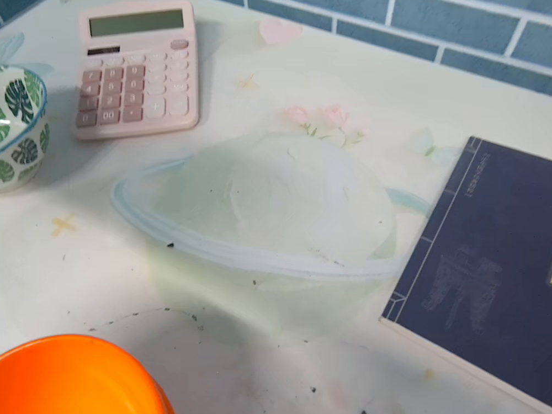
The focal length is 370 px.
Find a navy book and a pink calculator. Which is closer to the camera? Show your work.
Navy book: at (517, 276), depth ≈ 25.8 cm
Pink calculator: at (138, 79), depth ≈ 36.3 cm
Compare the depths: 25.8 < 36.3
Closer: navy book
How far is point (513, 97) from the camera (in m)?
0.359
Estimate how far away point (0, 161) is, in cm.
28.4
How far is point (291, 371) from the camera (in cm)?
24.1
